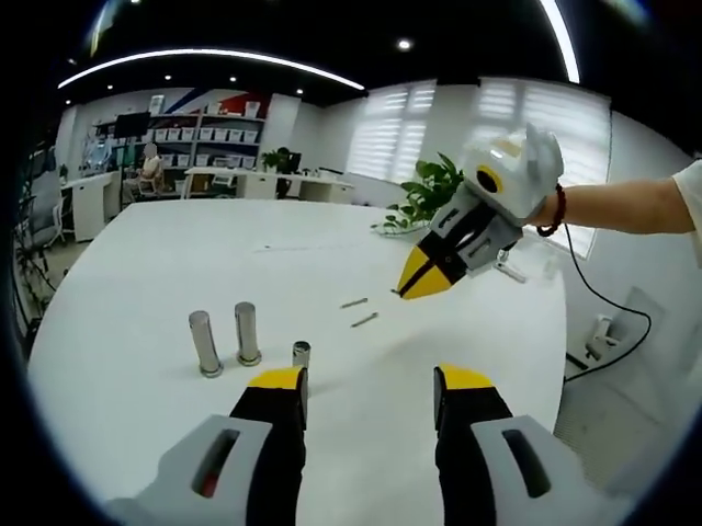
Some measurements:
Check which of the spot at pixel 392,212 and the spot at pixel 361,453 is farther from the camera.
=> The spot at pixel 392,212.
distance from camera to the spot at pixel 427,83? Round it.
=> 271 cm.
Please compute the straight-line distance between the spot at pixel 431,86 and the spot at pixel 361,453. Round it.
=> 399 cm.
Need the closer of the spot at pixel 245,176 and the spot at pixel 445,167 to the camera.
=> The spot at pixel 445,167.
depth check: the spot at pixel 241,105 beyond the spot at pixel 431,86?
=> Yes.
